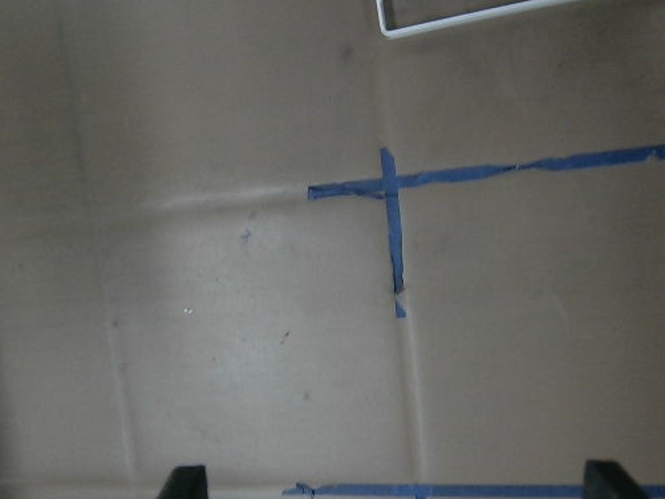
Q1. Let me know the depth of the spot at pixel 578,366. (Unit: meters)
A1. That's 0.436 meters.

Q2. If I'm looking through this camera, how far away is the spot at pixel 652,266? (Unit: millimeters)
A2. I'd estimate 416 millimeters.

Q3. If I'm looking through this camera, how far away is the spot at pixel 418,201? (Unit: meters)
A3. Close to 0.450 meters.

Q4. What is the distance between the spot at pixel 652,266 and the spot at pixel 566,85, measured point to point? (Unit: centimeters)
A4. My estimate is 13.6 centimeters.

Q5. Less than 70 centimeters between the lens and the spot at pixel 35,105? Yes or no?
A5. yes

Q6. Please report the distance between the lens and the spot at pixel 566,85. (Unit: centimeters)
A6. About 41.6 centimeters.

